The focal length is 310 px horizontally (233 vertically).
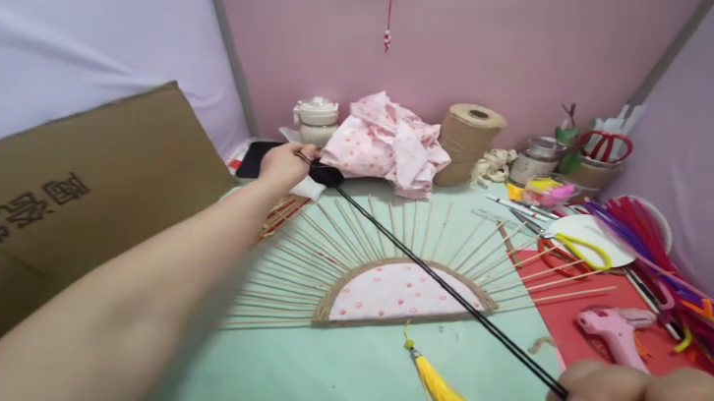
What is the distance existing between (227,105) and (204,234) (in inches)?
16.56

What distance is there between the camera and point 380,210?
1.837 feet

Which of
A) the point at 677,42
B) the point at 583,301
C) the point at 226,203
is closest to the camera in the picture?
the point at 226,203

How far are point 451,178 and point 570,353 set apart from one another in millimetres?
415

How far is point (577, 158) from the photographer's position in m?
0.509

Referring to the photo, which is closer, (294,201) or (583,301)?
(583,301)

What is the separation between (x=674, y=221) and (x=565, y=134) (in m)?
0.250

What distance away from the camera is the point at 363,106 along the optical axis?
22.42 inches

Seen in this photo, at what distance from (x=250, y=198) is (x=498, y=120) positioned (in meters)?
0.441

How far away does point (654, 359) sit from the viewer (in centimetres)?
31.7

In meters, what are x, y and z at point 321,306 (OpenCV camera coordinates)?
(-0.039, 0.163, 0.372)

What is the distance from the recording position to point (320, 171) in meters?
0.602

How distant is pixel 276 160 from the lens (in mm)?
417

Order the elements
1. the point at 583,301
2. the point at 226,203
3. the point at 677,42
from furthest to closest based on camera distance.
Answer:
the point at 677,42
the point at 583,301
the point at 226,203

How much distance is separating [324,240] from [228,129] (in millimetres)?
362

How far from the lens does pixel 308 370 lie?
32.3cm

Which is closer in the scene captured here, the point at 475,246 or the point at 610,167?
the point at 475,246

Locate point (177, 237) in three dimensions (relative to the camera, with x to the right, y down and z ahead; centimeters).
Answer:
(-15.9, 4.3, 30.6)

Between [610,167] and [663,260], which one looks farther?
[610,167]

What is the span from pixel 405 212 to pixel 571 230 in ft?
0.964

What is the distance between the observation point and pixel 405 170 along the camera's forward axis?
1.736ft

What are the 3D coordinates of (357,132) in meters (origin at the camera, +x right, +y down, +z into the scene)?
(0.003, -0.162, 0.557)

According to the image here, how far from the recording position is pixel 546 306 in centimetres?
38.3
